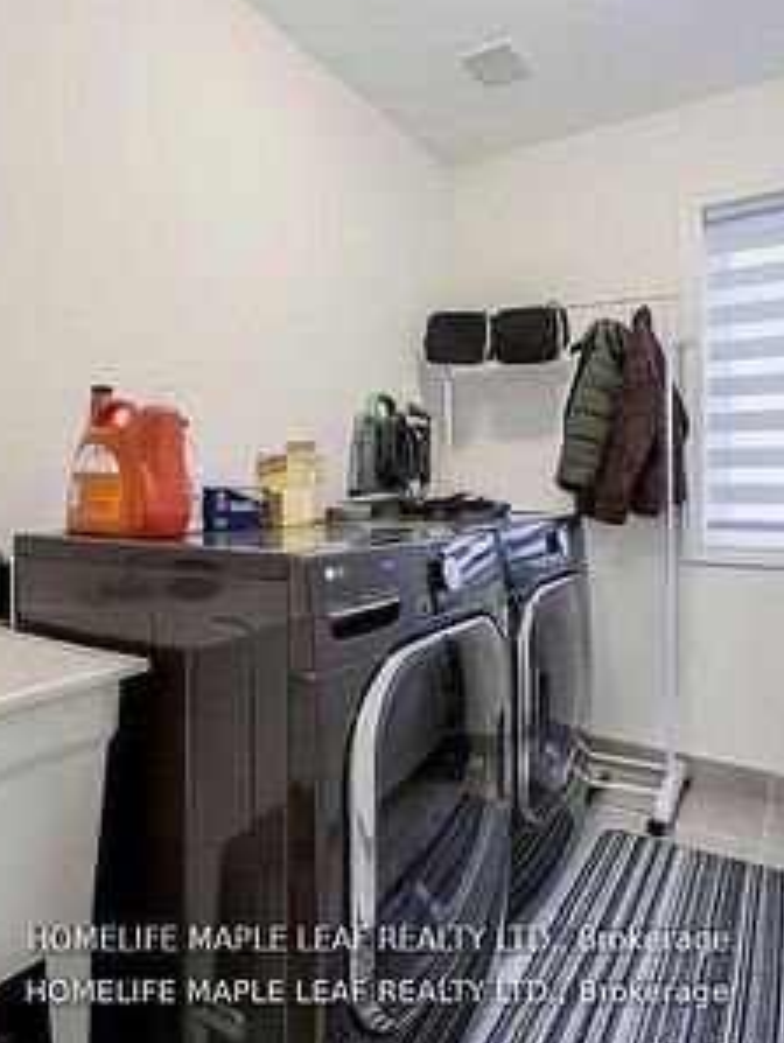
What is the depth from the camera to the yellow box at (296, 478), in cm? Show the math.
Edges: (293, 440), (293, 527)
Real span across the view ~ 20.0 cm
Span in the image = 527 - 440 = 87 px
Focal length ~ 720 px
Distance from the camera = focal length * real span / span in the image = 720 * 20.0 / 87 = 165.5 cm
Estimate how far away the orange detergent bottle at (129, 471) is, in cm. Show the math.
Edges: (110, 385), (110, 536)
Real span across the view ~ 28.7 cm
Span in the image = 536 - 385 = 151 px
Distance from the camera = focal length * real span / span in the image = 720 * 28.7 / 151 = 136.8 cm
